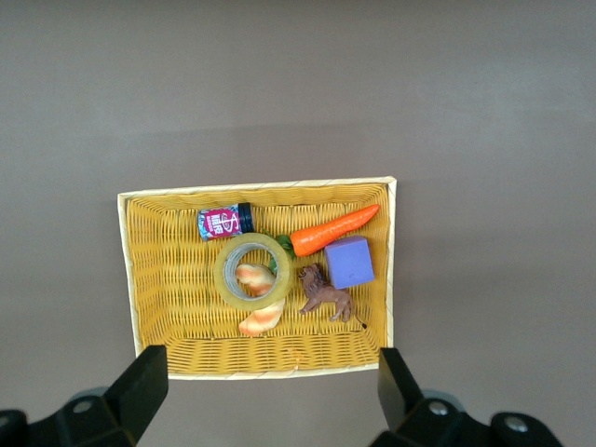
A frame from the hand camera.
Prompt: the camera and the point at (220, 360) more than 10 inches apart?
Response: Yes.

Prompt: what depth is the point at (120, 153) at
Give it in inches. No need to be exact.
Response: Approximately 22 inches.

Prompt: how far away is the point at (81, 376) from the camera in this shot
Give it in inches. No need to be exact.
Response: That's 24 inches.

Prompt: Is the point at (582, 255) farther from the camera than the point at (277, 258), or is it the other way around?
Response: The point at (582, 255) is farther.

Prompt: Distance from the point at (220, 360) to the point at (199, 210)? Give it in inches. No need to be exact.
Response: I get 9 inches.

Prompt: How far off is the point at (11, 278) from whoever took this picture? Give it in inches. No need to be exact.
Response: Looks like 23 inches.

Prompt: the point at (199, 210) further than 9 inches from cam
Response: Yes.

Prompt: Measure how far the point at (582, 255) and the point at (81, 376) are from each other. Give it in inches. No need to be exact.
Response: My estimate is 34 inches.

